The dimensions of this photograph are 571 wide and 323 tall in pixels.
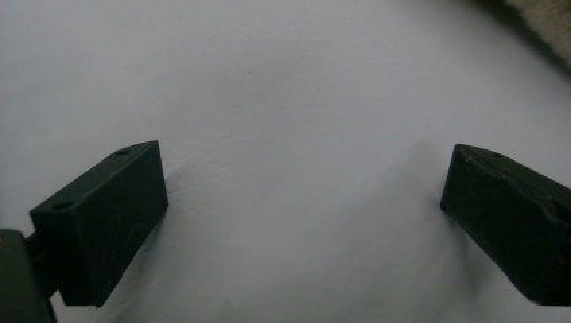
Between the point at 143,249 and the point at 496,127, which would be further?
the point at 496,127

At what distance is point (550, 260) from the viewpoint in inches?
2.13

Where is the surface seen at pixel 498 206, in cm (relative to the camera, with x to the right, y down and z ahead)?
(4.8, 1.0, 6.5)

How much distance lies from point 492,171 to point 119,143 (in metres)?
0.12

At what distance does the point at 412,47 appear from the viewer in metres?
0.13

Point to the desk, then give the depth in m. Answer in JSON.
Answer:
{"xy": [290, 88], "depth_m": 0.119}

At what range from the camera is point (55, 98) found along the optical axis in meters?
0.11

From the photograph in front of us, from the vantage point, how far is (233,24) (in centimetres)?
13.2

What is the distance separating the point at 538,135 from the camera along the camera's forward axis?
0.11 m

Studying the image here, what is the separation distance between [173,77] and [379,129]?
8.5 cm

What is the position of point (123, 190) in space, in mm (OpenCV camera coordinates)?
(-39, 7, 69)

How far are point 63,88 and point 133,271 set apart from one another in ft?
0.26

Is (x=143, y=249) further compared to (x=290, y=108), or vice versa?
(x=290, y=108)

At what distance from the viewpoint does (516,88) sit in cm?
12.3

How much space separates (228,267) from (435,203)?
0.238 ft

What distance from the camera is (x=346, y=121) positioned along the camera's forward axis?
0.11 metres

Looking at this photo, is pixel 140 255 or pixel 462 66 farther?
pixel 462 66

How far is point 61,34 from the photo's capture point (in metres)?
0.13
